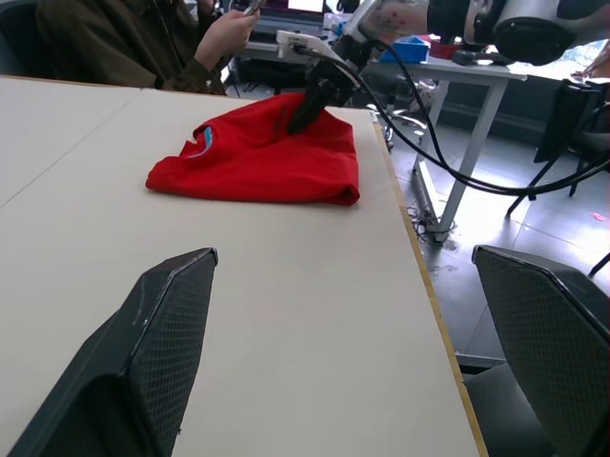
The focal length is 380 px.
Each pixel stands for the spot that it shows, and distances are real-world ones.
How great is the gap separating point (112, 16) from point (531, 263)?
0.930 m

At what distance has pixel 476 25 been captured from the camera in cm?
36.8

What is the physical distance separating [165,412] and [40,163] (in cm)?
42.5

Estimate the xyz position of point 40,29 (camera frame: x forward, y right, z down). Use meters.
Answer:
(0.743, -0.534, -0.398)

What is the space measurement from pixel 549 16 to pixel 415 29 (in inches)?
5.49

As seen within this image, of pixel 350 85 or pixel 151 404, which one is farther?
pixel 350 85

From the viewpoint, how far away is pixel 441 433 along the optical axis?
0.206 m

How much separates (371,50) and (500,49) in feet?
0.535

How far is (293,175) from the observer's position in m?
0.396

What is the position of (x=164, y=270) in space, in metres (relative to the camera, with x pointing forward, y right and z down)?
(0.076, -0.029, 0.009)

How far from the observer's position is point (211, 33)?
0.780 meters

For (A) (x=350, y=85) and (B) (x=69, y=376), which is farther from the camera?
(A) (x=350, y=85)

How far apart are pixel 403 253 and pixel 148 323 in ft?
0.968

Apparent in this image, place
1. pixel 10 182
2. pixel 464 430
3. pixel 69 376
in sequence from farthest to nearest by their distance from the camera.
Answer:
pixel 10 182 > pixel 464 430 > pixel 69 376

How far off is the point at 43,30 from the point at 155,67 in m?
0.219

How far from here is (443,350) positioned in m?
0.251

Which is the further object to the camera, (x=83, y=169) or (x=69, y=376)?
(x=83, y=169)

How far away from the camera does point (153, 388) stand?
0.062 meters

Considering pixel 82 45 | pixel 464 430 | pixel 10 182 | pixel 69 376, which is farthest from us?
pixel 82 45

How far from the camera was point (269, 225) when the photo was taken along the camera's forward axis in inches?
13.51

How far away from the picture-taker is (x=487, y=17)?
0.358m

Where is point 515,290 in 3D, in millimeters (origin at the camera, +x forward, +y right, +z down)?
(80, 46, 14)

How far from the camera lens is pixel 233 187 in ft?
1.215
